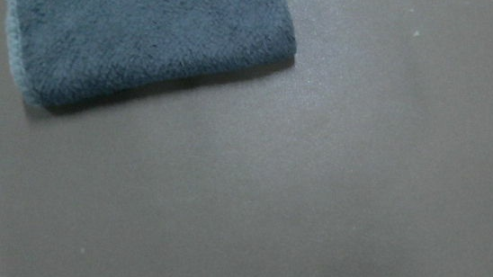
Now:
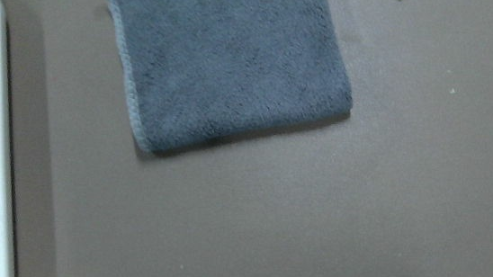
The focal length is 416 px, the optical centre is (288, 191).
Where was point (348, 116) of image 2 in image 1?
[292, 63]
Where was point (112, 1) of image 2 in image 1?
out of view
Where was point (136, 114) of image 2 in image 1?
[18, 58]
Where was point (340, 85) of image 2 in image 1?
[279, 22]
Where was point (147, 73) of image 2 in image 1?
[37, 8]
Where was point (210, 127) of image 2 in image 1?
[116, 74]
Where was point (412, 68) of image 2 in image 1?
[369, 7]
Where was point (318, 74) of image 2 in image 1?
[252, 9]
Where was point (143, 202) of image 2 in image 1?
[33, 171]
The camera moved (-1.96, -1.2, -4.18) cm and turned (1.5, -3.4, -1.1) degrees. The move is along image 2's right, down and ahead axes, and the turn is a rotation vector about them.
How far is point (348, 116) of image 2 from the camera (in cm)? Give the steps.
In image 1: (292, 63)
Lens distortion: small
Corrected for the turn = (292, 63) rotated by (-1.5, 3.4, 1.1) degrees = (319, 75)
Parallax in y = 75 - 116 = -41 px
Pixels from centre = 75 - 191 = -116 px
Depth = (focal length × move down - pixels from centre × move ahead) / parallax = (416 × (-1.2) - (-116) × (-4.18)) / (-41) = (-499.2 - 484.88) / (-41) = -984.08 / (-41) = 24.0 cm
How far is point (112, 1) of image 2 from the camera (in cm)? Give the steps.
In image 1: out of view, so can't triangulate
Depth ≈ 24.8 cm
